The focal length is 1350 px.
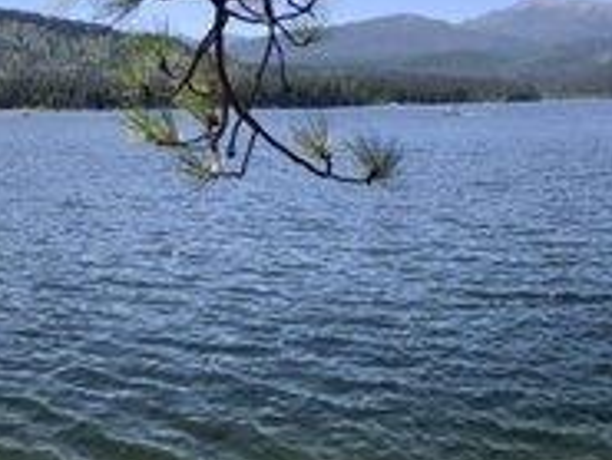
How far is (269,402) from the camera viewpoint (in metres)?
19.9

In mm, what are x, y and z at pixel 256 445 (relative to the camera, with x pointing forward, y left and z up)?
(17677, 633, -2798)

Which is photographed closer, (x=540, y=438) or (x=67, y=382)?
(x=540, y=438)

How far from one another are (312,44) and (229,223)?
4133cm

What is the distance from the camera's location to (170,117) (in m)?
4.68

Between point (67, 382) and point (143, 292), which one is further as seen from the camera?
point (143, 292)

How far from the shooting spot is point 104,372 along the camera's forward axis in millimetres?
22431

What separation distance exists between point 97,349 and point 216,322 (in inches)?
123

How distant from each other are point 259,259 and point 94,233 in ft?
34.4

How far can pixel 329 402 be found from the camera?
1983cm

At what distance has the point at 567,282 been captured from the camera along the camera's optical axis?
30.7 meters

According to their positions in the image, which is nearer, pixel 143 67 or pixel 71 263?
pixel 143 67

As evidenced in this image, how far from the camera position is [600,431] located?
58.4ft

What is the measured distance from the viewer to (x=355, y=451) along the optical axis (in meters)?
17.2

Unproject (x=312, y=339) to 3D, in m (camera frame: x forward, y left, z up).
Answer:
(24.88, -0.14, -2.01)

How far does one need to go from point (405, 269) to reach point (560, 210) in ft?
55.8

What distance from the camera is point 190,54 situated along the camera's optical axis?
189 inches

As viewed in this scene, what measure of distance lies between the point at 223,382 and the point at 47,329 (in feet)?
21.6

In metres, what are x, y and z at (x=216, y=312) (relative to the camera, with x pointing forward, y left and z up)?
(28.13, 1.83, -1.71)

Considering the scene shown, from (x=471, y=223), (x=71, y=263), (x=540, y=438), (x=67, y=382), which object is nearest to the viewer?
(x=540, y=438)

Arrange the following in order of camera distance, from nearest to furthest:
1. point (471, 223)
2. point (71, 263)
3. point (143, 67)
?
point (143, 67)
point (71, 263)
point (471, 223)

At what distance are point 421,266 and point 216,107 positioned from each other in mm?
29757

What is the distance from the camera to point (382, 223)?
1742 inches
